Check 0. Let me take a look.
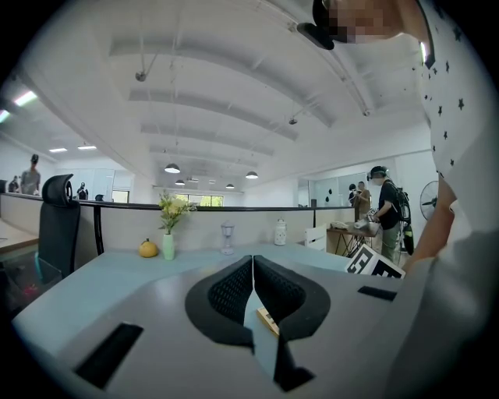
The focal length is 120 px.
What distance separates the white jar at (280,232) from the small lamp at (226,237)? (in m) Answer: About 0.38 m
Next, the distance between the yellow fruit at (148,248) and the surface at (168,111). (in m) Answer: About 3.92 m
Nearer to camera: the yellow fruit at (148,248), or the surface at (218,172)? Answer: The yellow fruit at (148,248)
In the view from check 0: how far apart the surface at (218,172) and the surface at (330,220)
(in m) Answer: About 5.45 m
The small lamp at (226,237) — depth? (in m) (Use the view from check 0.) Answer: About 0.64 m
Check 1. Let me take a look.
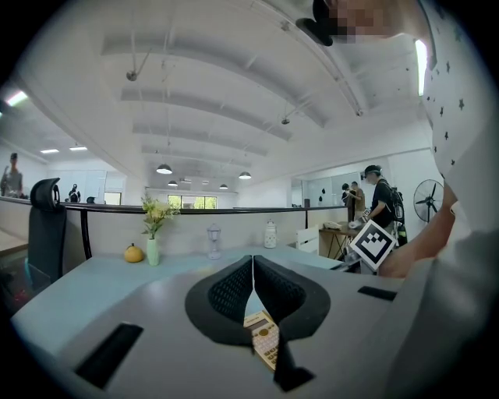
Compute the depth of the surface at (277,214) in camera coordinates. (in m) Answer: About 1.00 m
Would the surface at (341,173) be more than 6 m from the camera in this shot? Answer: No
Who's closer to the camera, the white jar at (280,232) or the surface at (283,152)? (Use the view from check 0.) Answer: The white jar at (280,232)
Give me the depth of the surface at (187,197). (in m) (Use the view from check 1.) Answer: About 4.98 m
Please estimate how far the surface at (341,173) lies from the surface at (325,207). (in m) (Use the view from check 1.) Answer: About 3.66 m
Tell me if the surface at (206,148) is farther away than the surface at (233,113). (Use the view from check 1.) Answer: Yes
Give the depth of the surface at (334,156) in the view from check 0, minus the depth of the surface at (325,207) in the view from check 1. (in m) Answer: 1.56 m
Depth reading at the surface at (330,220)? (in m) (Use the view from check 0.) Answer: About 1.42 m
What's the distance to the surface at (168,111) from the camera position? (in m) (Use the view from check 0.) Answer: About 2.53 m
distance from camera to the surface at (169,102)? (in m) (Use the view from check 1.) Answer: About 2.12 m
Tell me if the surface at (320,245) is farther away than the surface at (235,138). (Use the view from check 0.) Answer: No
